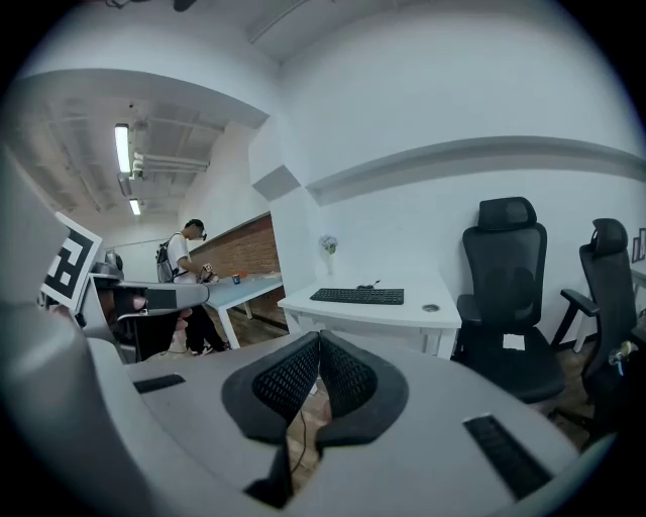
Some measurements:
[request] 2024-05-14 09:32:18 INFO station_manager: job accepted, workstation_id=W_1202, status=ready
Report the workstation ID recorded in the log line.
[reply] The workstation ID is W_1202.
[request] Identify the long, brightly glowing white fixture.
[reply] A ceiling light.
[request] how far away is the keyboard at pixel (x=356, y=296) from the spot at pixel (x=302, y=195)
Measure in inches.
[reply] Straight line: 31.5 inches.
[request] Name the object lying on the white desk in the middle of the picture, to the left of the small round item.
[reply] It is a black computer keyboard.
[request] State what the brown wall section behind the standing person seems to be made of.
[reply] It seems to be made of brick.
